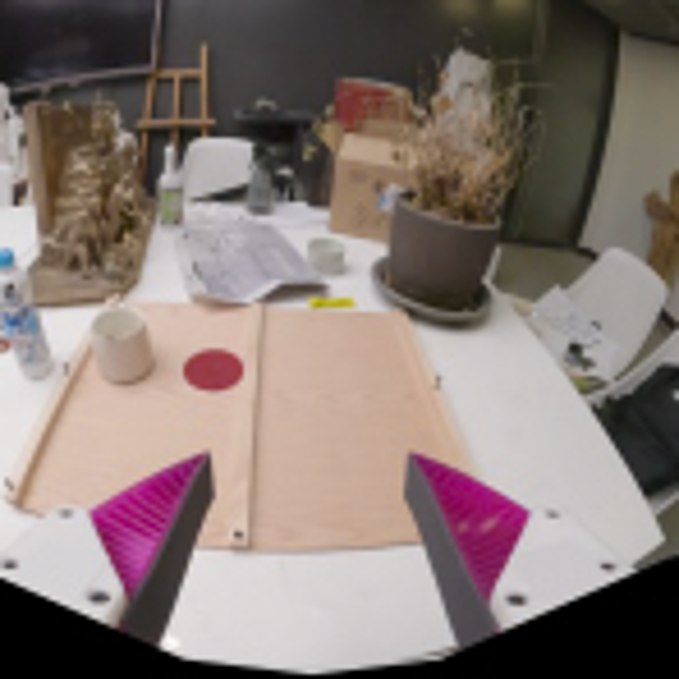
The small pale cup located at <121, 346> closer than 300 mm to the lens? No.
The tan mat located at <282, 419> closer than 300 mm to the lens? No.
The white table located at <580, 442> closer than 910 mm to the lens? Yes.
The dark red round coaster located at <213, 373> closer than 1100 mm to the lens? Yes.
